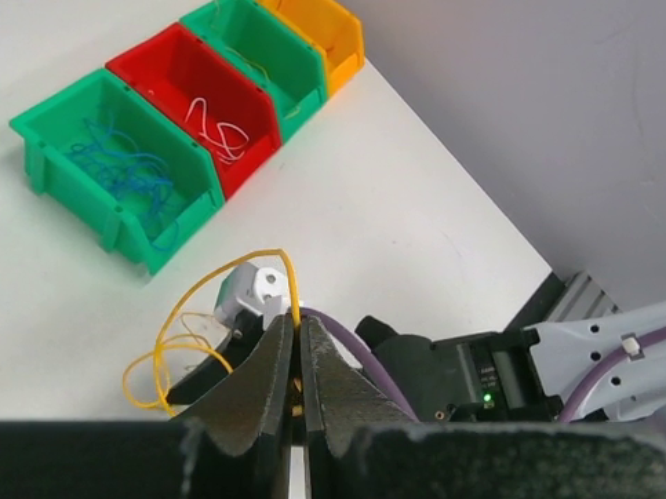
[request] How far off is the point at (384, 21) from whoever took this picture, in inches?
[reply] 34.9in.
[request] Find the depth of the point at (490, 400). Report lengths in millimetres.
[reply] 351mm.
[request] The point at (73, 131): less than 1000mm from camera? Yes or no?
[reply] Yes.
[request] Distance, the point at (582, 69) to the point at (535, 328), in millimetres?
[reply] 520mm.
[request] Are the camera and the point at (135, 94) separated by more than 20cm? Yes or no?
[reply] Yes.
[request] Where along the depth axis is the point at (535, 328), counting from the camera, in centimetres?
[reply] 36.3cm.
